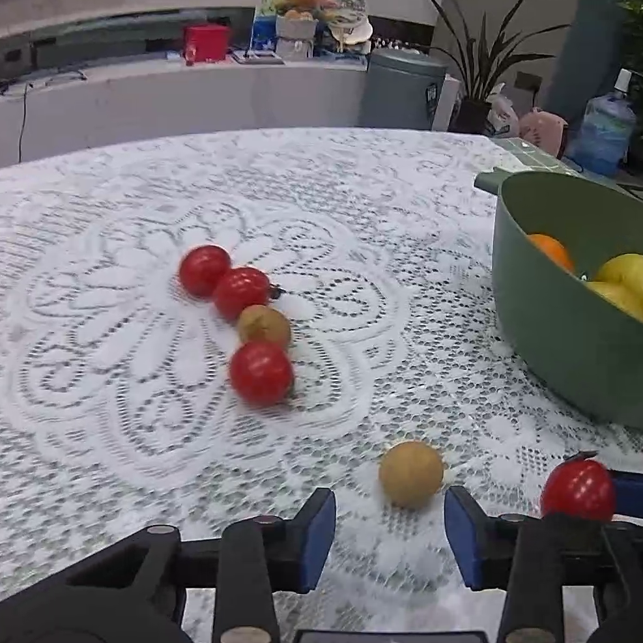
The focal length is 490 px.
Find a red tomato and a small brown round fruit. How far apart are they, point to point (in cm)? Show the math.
Red tomato: pixel (258, 369), depth ≈ 20.7 cm
Small brown round fruit: pixel (411, 470), depth ≈ 18.6 cm
Offset across the image ≈ 7.6 cm
Depth offset = 20.7 − 18.6 = 2.1 cm
Straight-line distance = √(offset across the image² + depth offset²) = √(7.6² + 2.1²) = 7.9 cm
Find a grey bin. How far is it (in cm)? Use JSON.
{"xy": [404, 81], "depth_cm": 129.0}
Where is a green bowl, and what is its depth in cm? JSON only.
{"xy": [624, 372], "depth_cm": 20.7}
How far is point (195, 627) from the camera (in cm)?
14.3
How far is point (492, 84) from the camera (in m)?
1.73
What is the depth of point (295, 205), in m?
0.37
